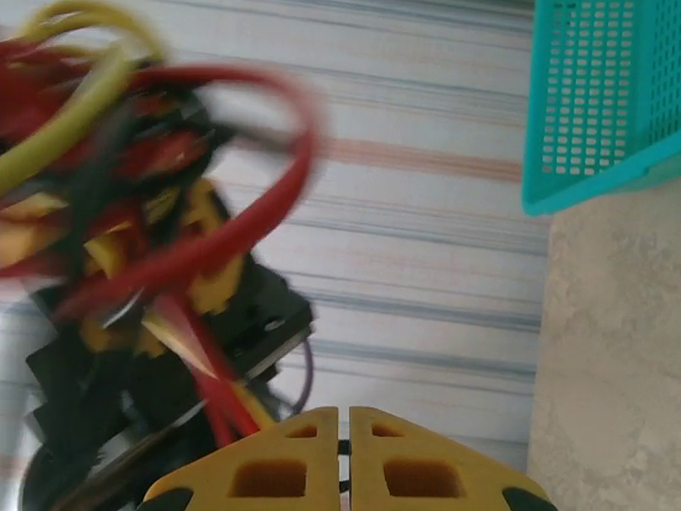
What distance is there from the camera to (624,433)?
451 mm

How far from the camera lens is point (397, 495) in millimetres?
74

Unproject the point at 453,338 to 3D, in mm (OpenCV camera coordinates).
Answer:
(169, 125, 727)

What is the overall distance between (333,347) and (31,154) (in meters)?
0.632

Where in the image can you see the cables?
(138, 122)

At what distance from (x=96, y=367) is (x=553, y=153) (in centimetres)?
47.7

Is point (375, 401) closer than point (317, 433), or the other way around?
point (317, 433)

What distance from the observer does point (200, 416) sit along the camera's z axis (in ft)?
0.536

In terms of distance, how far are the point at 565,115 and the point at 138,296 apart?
48.6 centimetres

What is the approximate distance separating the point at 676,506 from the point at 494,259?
0.406 m

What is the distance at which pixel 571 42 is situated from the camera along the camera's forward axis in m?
0.503

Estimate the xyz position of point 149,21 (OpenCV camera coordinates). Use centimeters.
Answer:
(-28.9, -35.5, 73.6)

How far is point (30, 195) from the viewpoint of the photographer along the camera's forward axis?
0.410 ft

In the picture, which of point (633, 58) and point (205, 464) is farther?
point (633, 58)

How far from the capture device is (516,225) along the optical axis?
73.6cm

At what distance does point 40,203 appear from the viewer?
4.92 inches

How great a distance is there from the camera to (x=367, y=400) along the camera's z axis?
0.722 meters

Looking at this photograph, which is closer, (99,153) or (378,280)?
(99,153)
